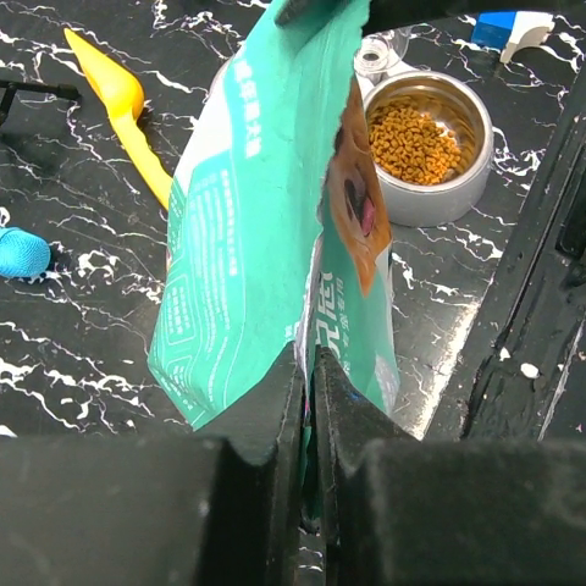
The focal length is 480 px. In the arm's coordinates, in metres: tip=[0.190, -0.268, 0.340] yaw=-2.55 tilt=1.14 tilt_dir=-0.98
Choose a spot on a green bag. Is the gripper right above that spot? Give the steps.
Green bag: at (280, 259)
Where the gripper would land: (310, 404)
Offset right in the picture ≈ -0.011 m
Offset up in the picture ≈ 0.037 m
Picture right, in the arm's axes = (cos(yaw), sin(yaw)) = (cos(-2.55), sin(-2.55)) = (-0.830, -0.558)
Picture up, in the arm's axes = (-sin(yaw), cos(yaw)) = (0.558, -0.830)
Move = offset right × picture right + offset up × picture up = -0.011 × (-0.830, -0.558) + 0.037 × (0.558, -0.830) = (0.030, -0.025) m
New position = tip + move = (0.190, -0.268) + (0.030, -0.025) = (0.220, -0.293) m
Length of the move = √(0.030² + (-0.025)²) = 0.039 m
Lined up (within 0.02 m)? 0.039 ≥ 0.02, so no
